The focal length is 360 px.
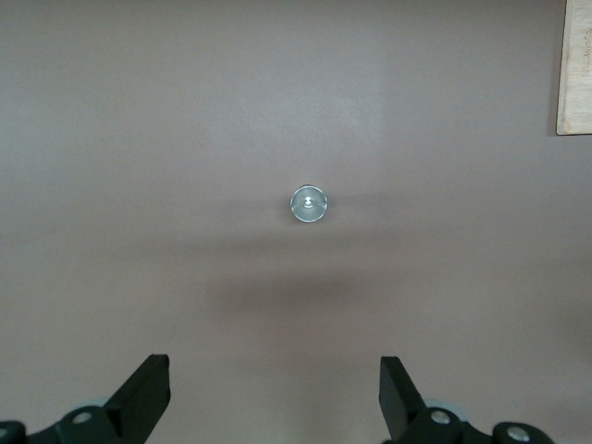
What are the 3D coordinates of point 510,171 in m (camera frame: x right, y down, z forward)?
(0.344, -0.089, 0.580)

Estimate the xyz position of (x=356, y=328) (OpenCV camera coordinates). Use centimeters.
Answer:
(10.1, 18.1, 63.0)

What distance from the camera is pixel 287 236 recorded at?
1.964 feet

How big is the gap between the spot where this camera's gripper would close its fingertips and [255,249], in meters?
0.443

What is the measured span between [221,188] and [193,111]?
0.416 ft

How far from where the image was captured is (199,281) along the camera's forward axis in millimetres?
611

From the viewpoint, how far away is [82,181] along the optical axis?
1.898ft

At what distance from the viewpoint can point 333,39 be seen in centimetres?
54.3

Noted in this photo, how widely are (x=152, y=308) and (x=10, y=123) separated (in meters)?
0.369

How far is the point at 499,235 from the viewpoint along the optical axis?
0.600 metres

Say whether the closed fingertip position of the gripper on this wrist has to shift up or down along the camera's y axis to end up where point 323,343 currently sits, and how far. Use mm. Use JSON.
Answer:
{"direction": "down", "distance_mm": 146}

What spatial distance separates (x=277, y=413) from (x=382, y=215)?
0.409 metres

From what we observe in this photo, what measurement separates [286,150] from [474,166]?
306 mm

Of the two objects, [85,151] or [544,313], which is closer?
[85,151]

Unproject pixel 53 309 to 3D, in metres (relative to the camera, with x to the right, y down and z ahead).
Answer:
(-0.428, 0.145, 0.618)

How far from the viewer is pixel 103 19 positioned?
0.535 meters

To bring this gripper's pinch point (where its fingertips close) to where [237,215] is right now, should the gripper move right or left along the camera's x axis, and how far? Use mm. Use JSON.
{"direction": "left", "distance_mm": 92}

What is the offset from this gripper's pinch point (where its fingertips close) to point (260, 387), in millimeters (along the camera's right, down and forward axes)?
(-60, 231, 485)

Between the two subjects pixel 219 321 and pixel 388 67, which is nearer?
pixel 388 67

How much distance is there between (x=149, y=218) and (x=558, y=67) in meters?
0.691

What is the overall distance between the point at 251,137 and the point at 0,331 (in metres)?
0.556

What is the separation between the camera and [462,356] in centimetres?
64.1

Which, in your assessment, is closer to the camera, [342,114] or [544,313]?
[342,114]

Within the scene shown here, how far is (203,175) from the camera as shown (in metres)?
0.579

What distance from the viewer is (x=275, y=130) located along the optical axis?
0.567 m
